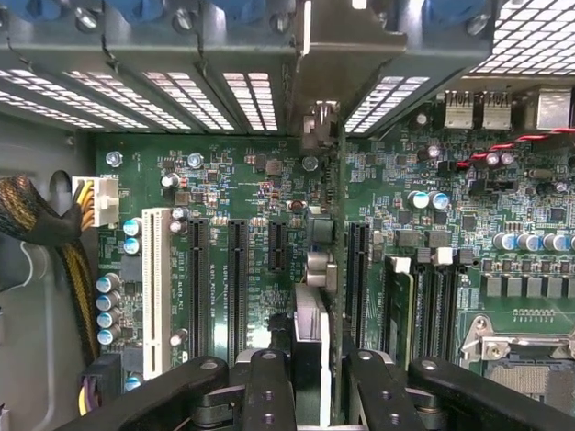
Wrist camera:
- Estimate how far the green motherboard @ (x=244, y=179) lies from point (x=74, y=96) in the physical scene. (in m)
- 0.087 meters
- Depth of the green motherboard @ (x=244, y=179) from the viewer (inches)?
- 7.3 inches
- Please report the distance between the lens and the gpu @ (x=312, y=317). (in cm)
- 12.2 centimeters
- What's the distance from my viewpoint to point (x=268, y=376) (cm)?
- 9.5 centimeters
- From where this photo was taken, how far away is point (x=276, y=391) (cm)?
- 8.6 centimeters
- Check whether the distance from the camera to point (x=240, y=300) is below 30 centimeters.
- yes
